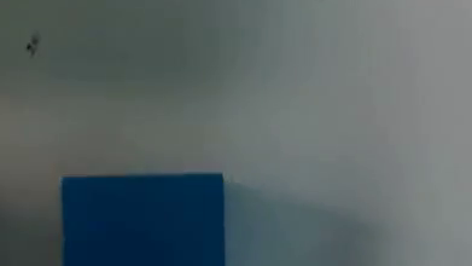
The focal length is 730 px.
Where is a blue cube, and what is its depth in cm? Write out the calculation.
Location: (141, 254)
Opposite edges: (63, 255), (225, 252)
Size in pixels = √((225 - 63)² + (255 - 252)²) = 162 px
Physical size ≈ 4.9 cm
Distance from the camera = focal length × physical size / size in pixels = 730 × 4.9 / 162 = 22.1 cm
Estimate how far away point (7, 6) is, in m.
0.276
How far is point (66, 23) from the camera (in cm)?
27.6
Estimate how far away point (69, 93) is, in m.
0.275
